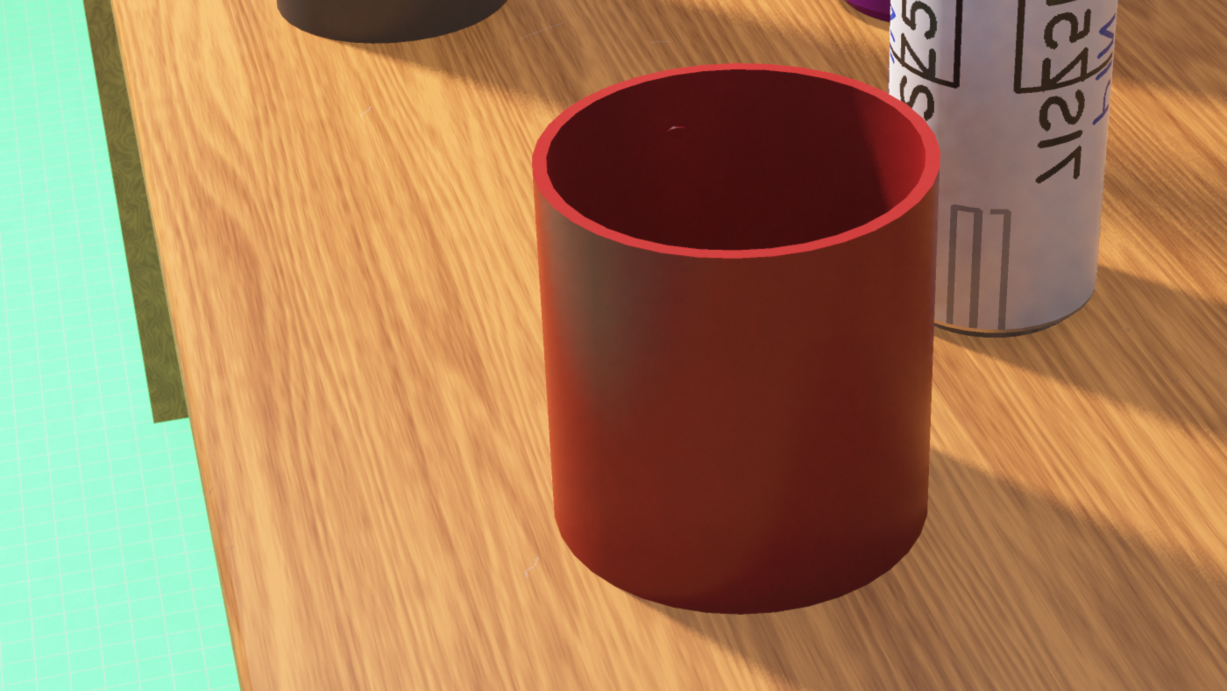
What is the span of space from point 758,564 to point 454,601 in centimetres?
6.7

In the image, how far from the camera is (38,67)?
2.254m

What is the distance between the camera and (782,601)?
52.9 centimetres

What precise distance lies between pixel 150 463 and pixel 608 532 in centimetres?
123.2

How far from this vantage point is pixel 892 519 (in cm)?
53.4

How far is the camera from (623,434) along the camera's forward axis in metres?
0.515

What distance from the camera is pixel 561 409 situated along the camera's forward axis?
1.742ft

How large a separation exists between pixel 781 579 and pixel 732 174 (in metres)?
0.097

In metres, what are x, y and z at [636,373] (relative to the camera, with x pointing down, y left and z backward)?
(0.006, -0.005, -0.504)

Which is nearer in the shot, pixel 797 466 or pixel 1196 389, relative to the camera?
pixel 797 466

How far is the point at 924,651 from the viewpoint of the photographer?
517mm

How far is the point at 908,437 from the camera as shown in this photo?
52.7cm

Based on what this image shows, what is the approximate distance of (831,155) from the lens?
0.554m

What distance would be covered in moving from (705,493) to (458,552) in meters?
0.067

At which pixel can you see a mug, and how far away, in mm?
(741, 359), 495 mm

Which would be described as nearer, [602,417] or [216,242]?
[602,417]

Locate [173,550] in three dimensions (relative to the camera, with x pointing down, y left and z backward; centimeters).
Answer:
(13.4, 28.9, -163.7)

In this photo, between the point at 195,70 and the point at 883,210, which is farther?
the point at 195,70
